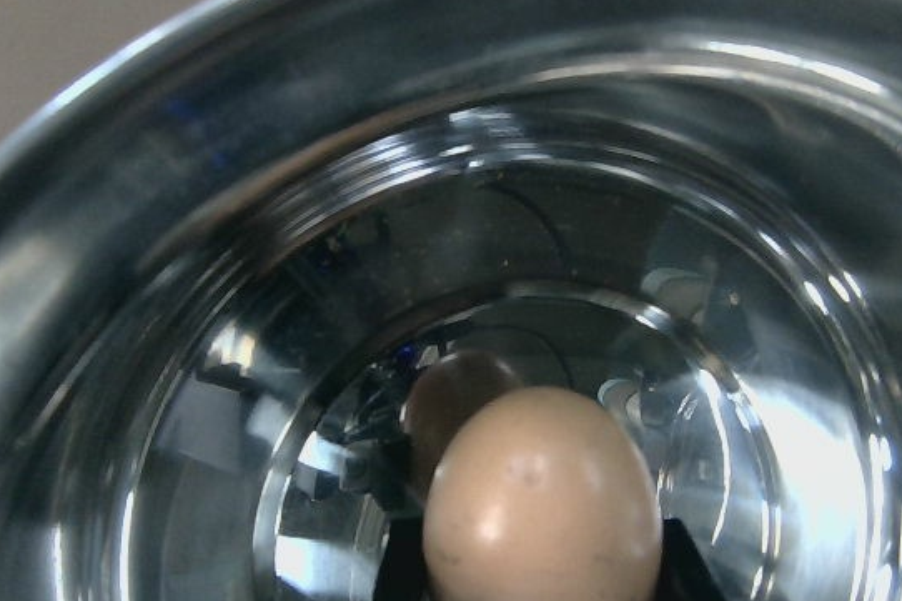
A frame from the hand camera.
the egg at (x=541, y=535) depth from viewpoint (metres): 0.124
